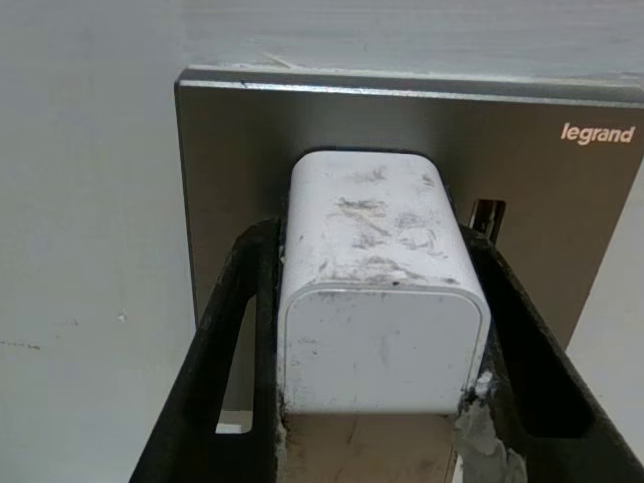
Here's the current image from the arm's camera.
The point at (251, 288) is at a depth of 110 millimeters.
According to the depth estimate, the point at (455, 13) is 114 millimeters from the camera.
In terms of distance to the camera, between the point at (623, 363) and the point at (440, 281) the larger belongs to the point at (623, 363).
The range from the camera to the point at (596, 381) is 164 millimeters.
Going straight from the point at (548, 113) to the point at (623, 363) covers 77 millimeters.
